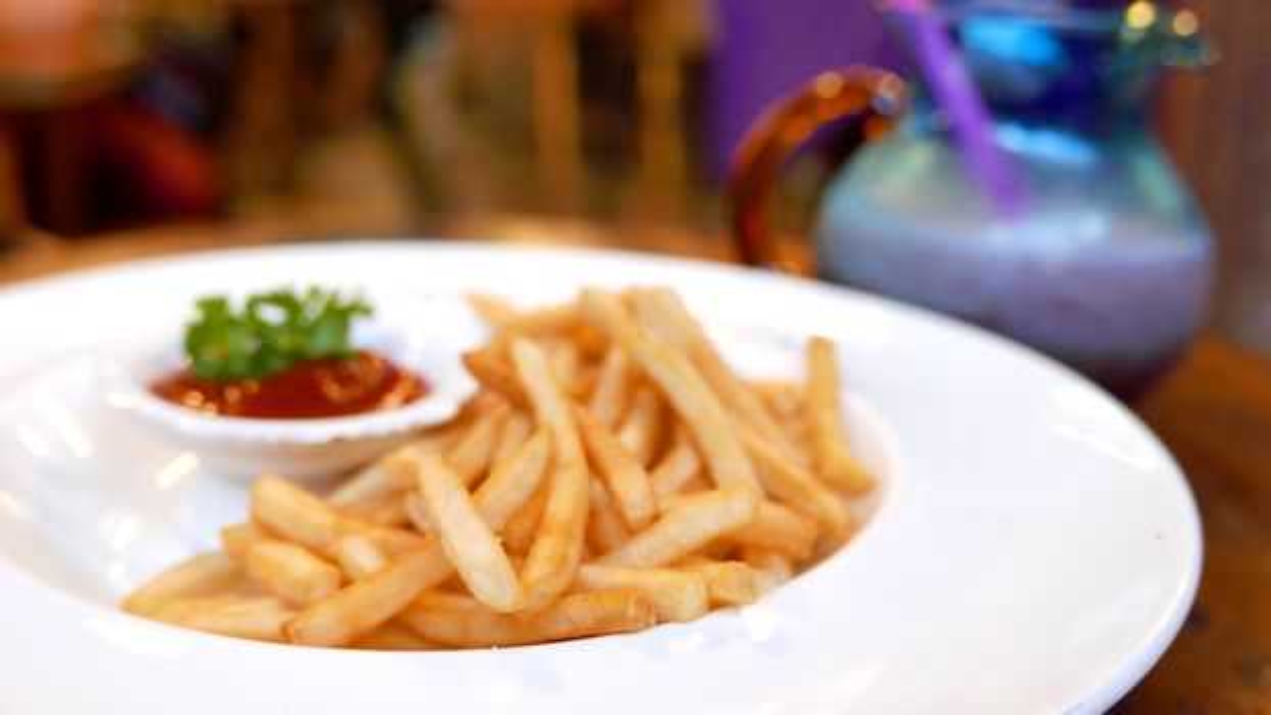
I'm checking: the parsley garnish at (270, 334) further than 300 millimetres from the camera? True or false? true
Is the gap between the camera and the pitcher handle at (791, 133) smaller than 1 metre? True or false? true
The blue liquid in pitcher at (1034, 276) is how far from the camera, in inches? approx. 20.8 inches
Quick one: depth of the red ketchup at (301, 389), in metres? approx. 0.508 metres
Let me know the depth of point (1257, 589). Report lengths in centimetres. approx. 45.5 centimetres
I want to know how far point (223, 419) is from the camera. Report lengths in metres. approx. 0.492 metres
